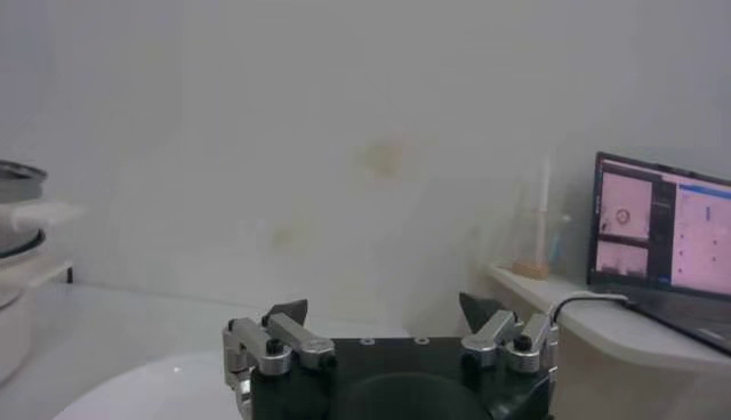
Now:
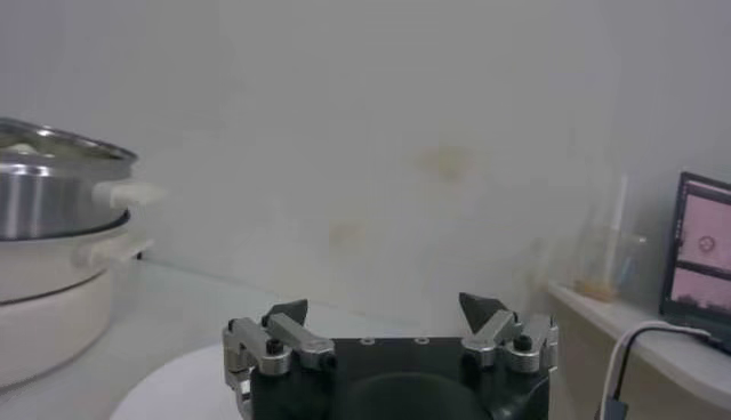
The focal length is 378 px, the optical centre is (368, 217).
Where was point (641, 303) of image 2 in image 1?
[569, 276]
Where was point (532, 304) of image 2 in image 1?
[475, 288]
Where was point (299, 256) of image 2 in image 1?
[243, 263]
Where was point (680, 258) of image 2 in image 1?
[601, 231]
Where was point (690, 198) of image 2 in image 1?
[606, 175]
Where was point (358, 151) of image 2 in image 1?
[293, 153]
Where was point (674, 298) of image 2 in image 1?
[598, 269]
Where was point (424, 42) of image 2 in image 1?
[349, 43]
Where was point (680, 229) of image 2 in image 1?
[599, 205]
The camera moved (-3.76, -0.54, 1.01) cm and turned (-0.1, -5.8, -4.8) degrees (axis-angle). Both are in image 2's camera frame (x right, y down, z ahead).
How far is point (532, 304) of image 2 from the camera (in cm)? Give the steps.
In image 1: (475, 288)
Lens distortion: small
With the camera's turn undone = (475, 288) rotated by (0.1, 5.8, 4.8) degrees = (511, 300)
Parallax in x = 511 - 532 = -21 px
Pixels from centre = 511 - 368 = 143 px
Depth = (focal length · move right - pixels from centre · move ahead) / parallax = (378 · (-3.76) - 143 · 1.01) / (-21) = (-1421.28 - 144.43) / (-21) = -1565.71 / (-21) = 74.6 cm
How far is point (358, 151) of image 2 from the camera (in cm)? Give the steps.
In image 1: (293, 153)
Lens distortion: small
With the camera's turn undone = (293, 153) rotated by (0.1, 5.8, 4.8) degrees = (338, 149)
Parallax in x = 338 - 358 = -20 px
Pixels from centre = 338 - 368 = -30 px
Depth = (focal length · move right - pixels from centre · move ahead) / parallax = (378 · (-3.76) - (-30) · 1.01) / (-20) = (-1421.28 - (-30.3)) / (-20) = -1390.98 / (-20) = 69.5 cm
